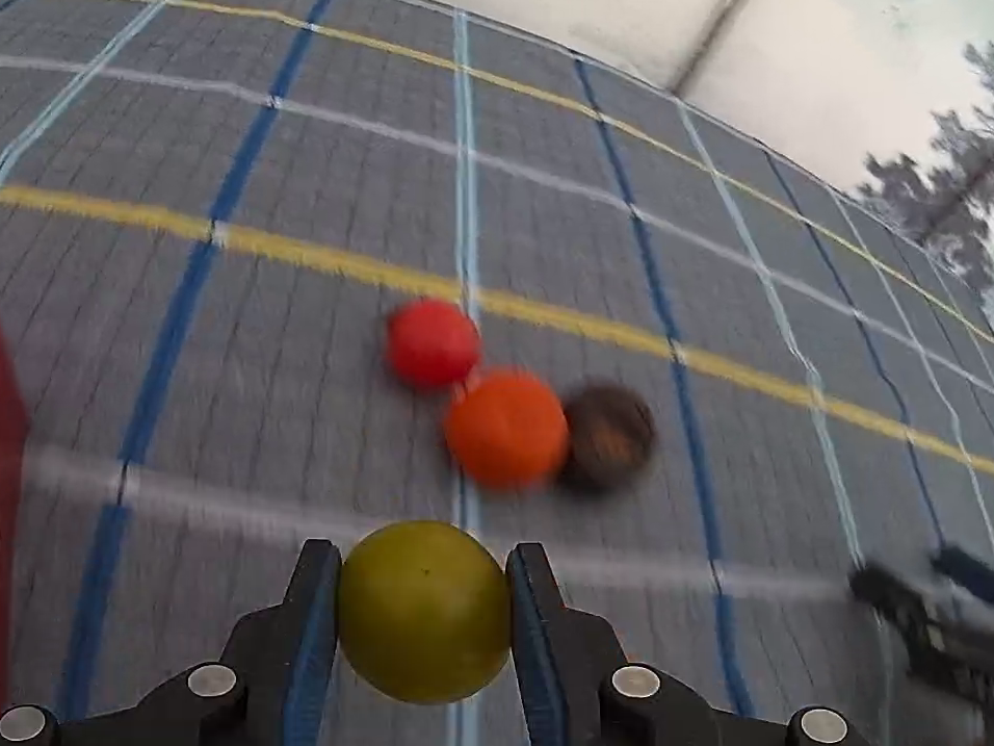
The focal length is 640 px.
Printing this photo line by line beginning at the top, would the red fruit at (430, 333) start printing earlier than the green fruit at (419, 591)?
yes
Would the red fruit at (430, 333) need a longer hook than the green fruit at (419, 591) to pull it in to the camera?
yes
